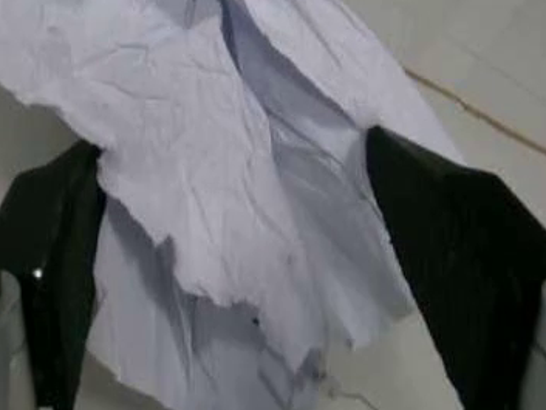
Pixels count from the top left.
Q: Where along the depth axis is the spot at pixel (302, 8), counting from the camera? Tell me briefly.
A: Close to 0.147 meters.
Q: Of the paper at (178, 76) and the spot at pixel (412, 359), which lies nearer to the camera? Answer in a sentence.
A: The paper at (178, 76) is closer to the camera.
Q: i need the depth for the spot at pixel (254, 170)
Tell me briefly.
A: Maybe 0.132 meters.
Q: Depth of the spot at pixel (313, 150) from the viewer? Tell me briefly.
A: 0.145 meters.
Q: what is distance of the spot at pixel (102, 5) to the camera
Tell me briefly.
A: Approximately 0.128 meters.
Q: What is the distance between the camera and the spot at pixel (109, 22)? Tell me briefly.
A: Roughly 0.128 meters from the viewpoint.
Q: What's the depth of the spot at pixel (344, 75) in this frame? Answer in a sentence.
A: It's 0.148 meters away.
